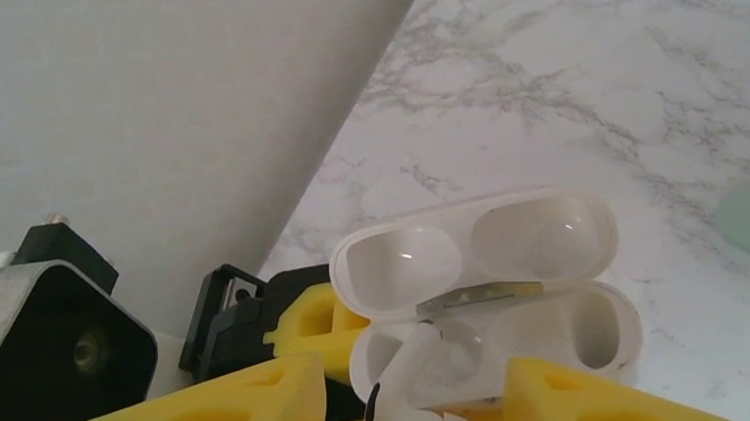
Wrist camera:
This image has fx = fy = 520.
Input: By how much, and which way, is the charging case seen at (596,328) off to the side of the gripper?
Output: Should be 0.036m right.
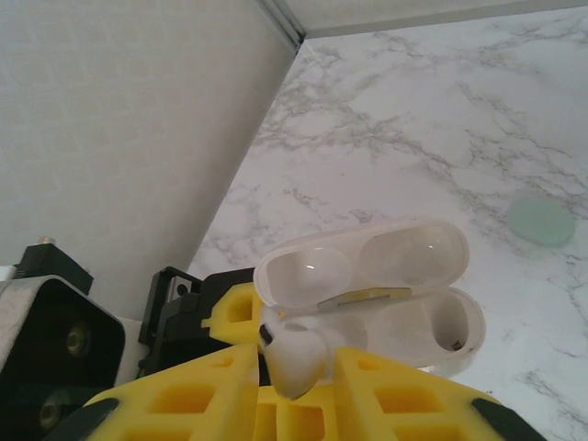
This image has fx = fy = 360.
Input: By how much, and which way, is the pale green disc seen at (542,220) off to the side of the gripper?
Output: Should be 0.260m right.
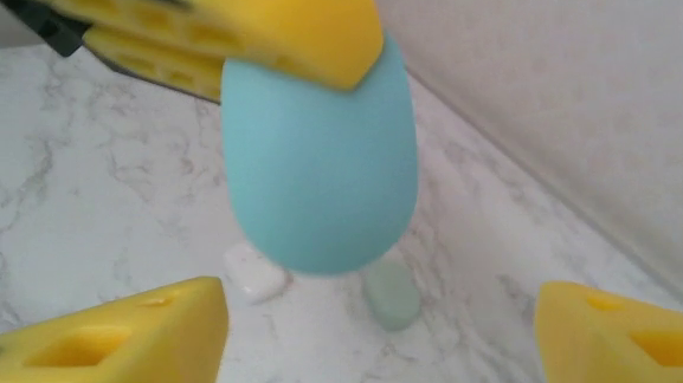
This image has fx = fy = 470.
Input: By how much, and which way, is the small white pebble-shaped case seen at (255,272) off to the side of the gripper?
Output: Should be 0.107m left.
